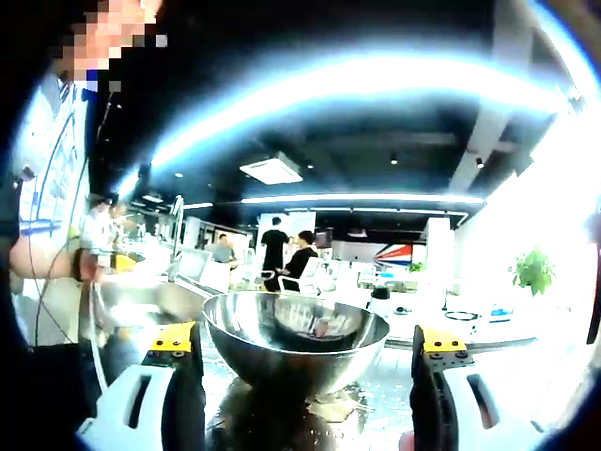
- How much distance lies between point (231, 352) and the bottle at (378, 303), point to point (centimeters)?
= 55
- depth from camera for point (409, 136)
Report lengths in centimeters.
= 245
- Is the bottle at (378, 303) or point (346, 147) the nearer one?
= bottle at (378, 303)
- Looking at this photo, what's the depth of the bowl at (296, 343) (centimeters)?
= 23
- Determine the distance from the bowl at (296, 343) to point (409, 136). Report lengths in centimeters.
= 310
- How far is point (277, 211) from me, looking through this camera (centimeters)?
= 538
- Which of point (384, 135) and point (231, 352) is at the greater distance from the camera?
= point (384, 135)
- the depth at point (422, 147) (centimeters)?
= 263
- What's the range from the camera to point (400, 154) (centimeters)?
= 294
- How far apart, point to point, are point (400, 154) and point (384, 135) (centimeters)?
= 57
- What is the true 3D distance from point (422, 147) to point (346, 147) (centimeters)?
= 126
